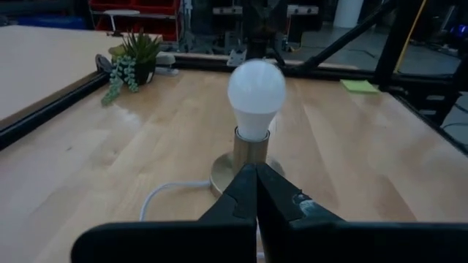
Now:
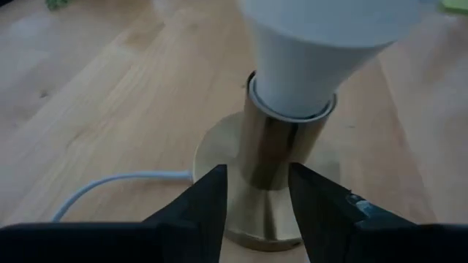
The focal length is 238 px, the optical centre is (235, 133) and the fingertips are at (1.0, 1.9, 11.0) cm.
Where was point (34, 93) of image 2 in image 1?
[109, 152]
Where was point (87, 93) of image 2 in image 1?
[140, 149]
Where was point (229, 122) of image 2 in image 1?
[226, 154]
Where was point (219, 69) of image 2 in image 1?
[214, 132]
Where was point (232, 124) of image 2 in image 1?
[228, 155]
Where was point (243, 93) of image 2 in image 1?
[229, 144]
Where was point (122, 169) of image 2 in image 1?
[171, 183]
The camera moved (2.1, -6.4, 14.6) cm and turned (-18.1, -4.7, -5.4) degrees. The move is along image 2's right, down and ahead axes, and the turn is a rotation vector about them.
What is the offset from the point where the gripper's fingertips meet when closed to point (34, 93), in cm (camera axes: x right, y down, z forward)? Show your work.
In image 1: (109, 152)
Lens distortion: small
Corrected for the turn = (109, 152) rotated by (18.1, 4.7, 5.4) degrees = (132, 65)
Parallax in x = 132 - 34 = 98 px
Pixels from centre = 132 - 235 = -103 px
Depth = (focal length * move right - pixels from centre * move ahead) / parallax = (238 * 2.1 - (-103) * 14.6) / 98 = (499.8 - (-1503.8)) / 98 = 2003.6 / 98 = 20.4 cm
Right of the camera ≈ -17.6 cm
Down from the camera ≈ -3.5 cm
From the fingertips = (right, down, depth) - fingertips = (-17.6, -3.5, 20.4) - (1.0, 1.9, 11.0) = (-18.6, -5.4, 9.4) cm
Would closing now pinch that exact spot? no
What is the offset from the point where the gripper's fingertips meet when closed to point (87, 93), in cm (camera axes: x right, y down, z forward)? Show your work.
In image 1: (140, 149)
Lens distortion: small
Corrected for the turn = (140, 149) rotated by (18.1, 4.7, 5.4) degrees = (162, 65)
Parallax in x = 162 - 87 = 75 px
Pixels from centre = 162 - 235 = -73 px
Depth = (focal length * move right - pixels from centre * move ahead) / parallax = (238 * 2.1 - (-73) * 14.6) / 75 = (499.8 - (-1065.8)) / 75 = 1565.6 / 75 = 20.9 cm
Right of the camera ≈ -13.2 cm
Down from the camera ≈ -3.6 cm
From the fingertips = (right, down, depth) - fingertips = (-13.2, -3.6, 20.9) - (1.0, 1.9, 11.0) = (-14.2, -5.5, 9.9) cm
Would closing now pinch that exact spot? no
